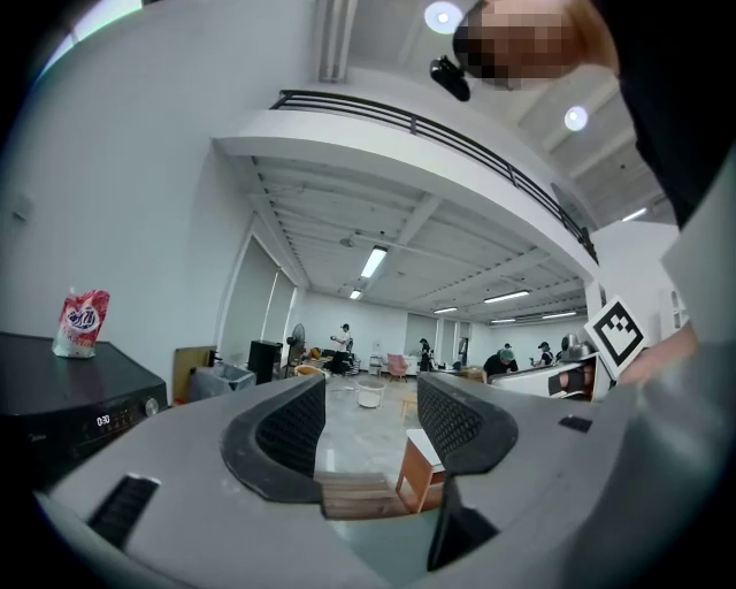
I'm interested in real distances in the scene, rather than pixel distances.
Estimate the distance that separates the spot at x=251, y=374 and the spot at x=327, y=293.

14.5 feet.

Estimate the distance that separates the spot at x=380, y=223 and the spot at x=407, y=407.

11.2 feet.

Estimate the distance that separates the spot at x=441, y=186 and the spot at x=435, y=168.

0.5 feet.

Would the spot at x=251, y=374 be farther from the viewpoint than the spot at x=362, y=247? (Y/N)

N.

Give me the depth of the spot at x=407, y=407.

10.1 feet.

How far into the scene is the spot at x=327, y=293, counting from the camera?

19.4 feet.

So how far away from us is the spot at x=380, y=223 in this picture?

7.5 feet.

What distance separates the spot at x=441, y=186 from the camera?

4.0 feet.

